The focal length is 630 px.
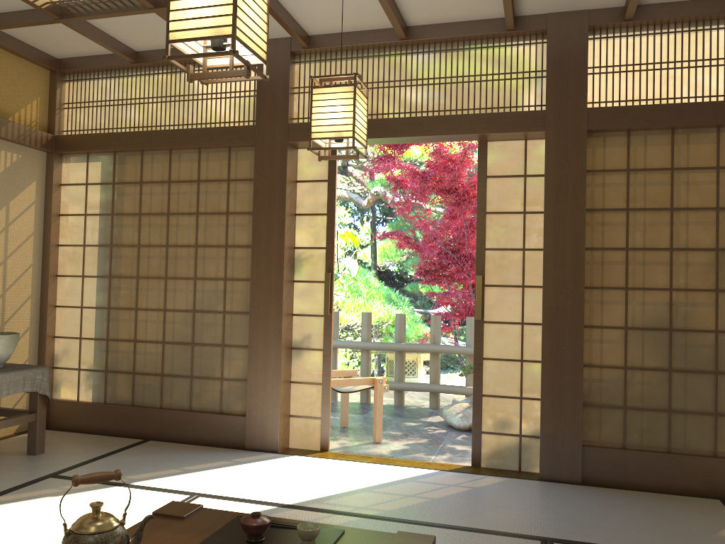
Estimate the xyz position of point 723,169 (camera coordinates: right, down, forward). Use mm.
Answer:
(2204, -625, 3837)

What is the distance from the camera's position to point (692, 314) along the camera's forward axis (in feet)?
12.6

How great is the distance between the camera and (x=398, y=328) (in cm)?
709

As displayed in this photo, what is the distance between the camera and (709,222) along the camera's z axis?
384 centimetres

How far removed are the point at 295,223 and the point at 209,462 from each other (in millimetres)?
1789

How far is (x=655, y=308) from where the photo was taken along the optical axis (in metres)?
3.91

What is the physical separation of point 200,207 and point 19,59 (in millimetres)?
1813

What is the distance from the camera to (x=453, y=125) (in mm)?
4210

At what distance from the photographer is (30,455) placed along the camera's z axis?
422 centimetres

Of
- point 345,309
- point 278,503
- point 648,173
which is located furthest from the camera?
point 345,309

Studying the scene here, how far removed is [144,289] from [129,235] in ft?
1.48

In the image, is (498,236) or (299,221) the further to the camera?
(299,221)

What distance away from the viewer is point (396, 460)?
14.3 feet

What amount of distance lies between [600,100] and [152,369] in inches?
148

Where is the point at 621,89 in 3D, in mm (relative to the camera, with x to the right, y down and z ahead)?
(1659, -1165, 4013)

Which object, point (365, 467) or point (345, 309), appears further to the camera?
point (345, 309)

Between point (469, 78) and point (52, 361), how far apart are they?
3936mm

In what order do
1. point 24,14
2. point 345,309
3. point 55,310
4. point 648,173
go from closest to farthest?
1. point 648,173
2. point 24,14
3. point 55,310
4. point 345,309

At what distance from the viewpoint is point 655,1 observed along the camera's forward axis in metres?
3.87

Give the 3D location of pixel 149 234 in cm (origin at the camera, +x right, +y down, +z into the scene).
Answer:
(-168, -30, 493)

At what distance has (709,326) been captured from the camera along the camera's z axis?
12.5 ft

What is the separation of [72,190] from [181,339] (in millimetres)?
1580

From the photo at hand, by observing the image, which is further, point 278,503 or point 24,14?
point 24,14
